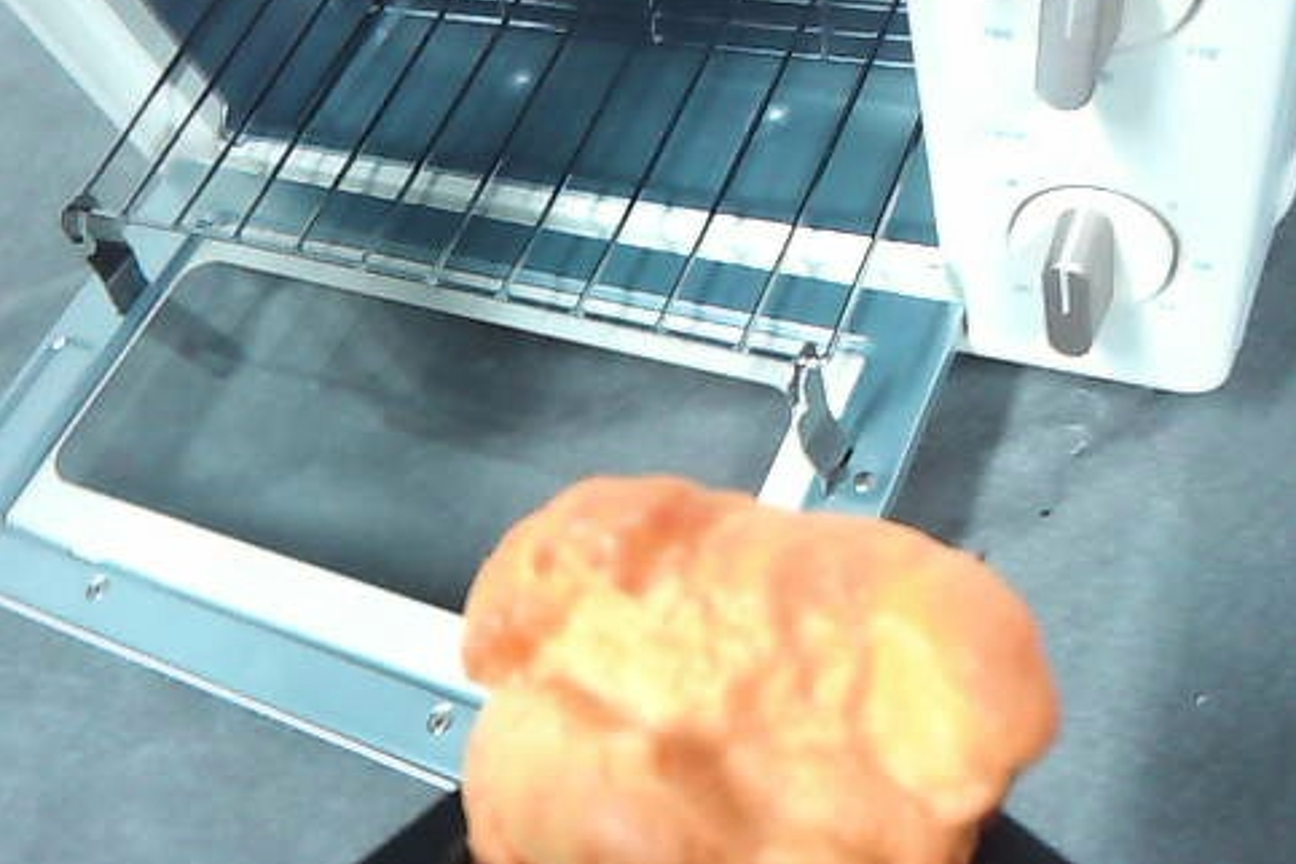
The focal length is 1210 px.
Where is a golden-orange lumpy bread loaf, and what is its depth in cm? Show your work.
Pixel: (755, 763)
Edge pixels: (466, 813), (975, 842)
Size in the image = sqrt((975 - 466)**2 + (842 - 813)**2) = 510 px
Real size ~ 4.3 cm
Distance from the camera = focal length * real size / size in the image = 1210 * 4.3 / 510 = 10.2 cm
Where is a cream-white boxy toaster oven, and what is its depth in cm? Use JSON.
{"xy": [1195, 170], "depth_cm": 24.2}
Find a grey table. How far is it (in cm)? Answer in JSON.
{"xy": [1278, 680], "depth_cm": 29.3}
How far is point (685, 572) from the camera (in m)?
0.103
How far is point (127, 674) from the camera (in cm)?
38.3
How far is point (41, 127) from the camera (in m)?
0.541
